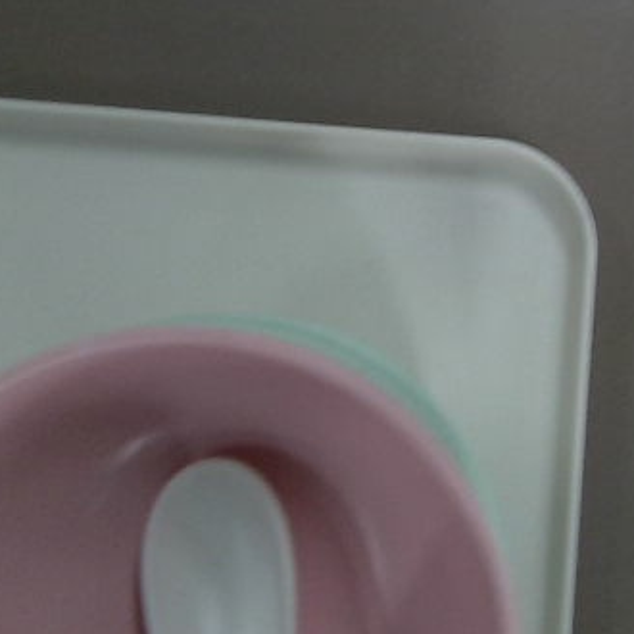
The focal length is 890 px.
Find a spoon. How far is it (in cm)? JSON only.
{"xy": [219, 552], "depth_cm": 23.0}
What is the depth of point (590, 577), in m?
0.28
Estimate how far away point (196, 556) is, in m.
0.23
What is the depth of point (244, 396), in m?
0.20
